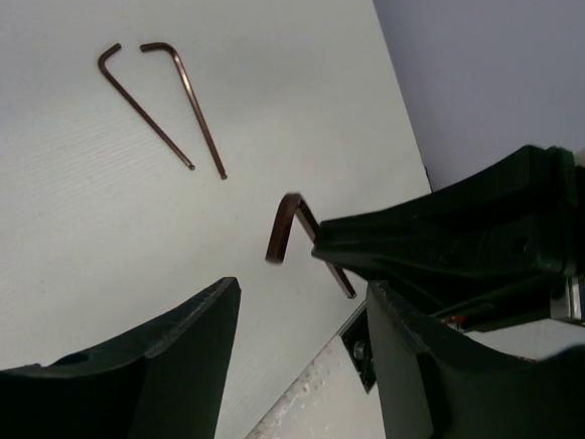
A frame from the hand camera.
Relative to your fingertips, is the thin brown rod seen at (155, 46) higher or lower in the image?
higher
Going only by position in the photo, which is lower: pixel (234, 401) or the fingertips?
pixel (234, 401)
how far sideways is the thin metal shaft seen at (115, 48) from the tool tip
left: 17.5 cm
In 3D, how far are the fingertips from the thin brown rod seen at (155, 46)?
roughly 33.3 cm
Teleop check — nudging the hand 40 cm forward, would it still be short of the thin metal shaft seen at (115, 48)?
no
